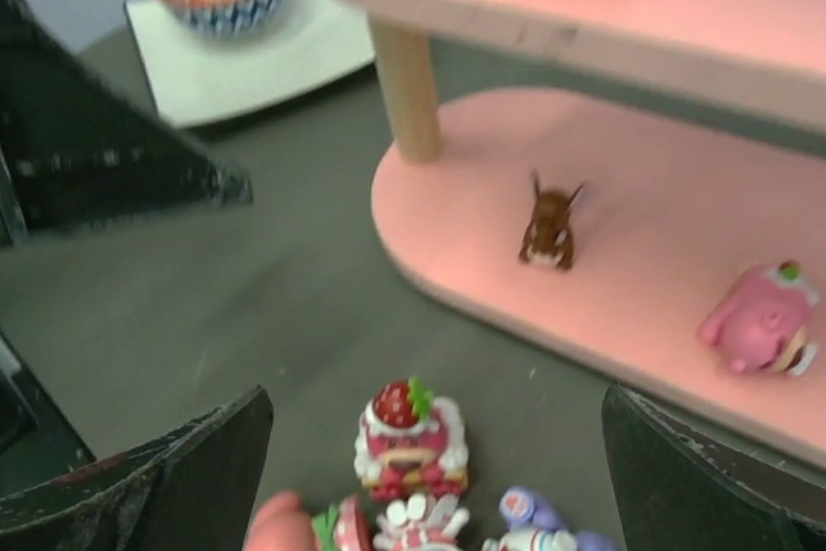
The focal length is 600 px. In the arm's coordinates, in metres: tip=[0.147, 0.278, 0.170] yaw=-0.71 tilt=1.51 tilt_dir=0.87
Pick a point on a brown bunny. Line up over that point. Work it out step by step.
Brown bunny: at (548, 241)
Spot straight below the gripper: (476, 545)
Offset right in the picture ≈ 0.043 m
Offset up in the picture ≈ 0.143 m
Picture right, in the arm's axes = (cos(yaw), sin(yaw)) = (cos(-0.71), sin(-0.71)) = (0.758, -0.652)
Picture up, in the arm's axes = (-sin(yaw), cos(yaw)) = (0.652, 0.758)
Move = offset right × picture right + offset up × picture up = 0.043 × (0.758, -0.652) + 0.143 × (0.652, 0.758) = (0.126, 0.080) m
Goal = tip + move = (0.147, 0.278) + (0.126, 0.080) = (0.273, 0.358) m
Length of the move = √(0.126² + 0.080²) = 0.149 m
Already lined up (within 0.02 m)? 0.149 ≥ 0.02, so no
